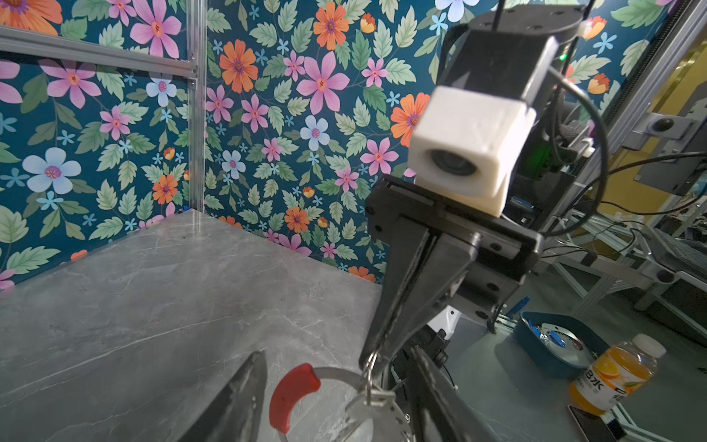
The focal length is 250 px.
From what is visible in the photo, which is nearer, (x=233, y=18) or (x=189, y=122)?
(x=233, y=18)

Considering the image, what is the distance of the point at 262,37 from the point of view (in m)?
0.645

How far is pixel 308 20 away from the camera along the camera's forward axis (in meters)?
0.604

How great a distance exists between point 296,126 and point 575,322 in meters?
0.983

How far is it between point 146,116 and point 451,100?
79.3 cm

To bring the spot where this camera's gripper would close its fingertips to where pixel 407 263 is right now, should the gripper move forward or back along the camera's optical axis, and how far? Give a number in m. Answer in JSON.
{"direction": "forward", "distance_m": 0.044}

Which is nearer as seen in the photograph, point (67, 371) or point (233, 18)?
point (67, 371)

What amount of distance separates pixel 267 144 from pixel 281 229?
26.3 cm

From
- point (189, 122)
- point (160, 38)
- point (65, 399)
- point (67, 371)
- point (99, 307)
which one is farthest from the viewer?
point (189, 122)

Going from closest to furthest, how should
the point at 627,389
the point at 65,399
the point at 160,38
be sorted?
the point at 65,399
the point at 627,389
the point at 160,38

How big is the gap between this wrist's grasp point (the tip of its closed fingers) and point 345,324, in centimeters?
53.0

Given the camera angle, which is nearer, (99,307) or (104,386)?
(104,386)

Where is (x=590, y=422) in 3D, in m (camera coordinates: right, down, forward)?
(0.544, 0.399, 0.531)

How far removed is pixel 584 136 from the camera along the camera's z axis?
20.5 centimetres

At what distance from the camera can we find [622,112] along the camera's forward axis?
498 millimetres

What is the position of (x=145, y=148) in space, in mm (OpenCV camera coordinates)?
(-513, -186, 655)

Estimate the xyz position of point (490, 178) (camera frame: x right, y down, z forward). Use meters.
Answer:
(0.052, -0.014, 0.084)

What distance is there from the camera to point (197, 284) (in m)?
0.577

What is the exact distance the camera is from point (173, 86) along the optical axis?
26.54 inches

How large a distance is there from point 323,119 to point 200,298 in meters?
0.517

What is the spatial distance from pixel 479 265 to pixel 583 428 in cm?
67.6

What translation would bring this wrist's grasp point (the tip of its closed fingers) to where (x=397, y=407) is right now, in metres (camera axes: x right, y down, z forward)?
(0.032, 0.041, 0.038)

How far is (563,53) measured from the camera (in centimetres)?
10.8

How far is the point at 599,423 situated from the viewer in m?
0.535

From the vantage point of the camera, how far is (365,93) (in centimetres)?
63.2

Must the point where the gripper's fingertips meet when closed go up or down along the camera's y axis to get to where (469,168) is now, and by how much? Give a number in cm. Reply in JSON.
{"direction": "up", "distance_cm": 6.9}

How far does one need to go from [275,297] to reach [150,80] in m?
0.592
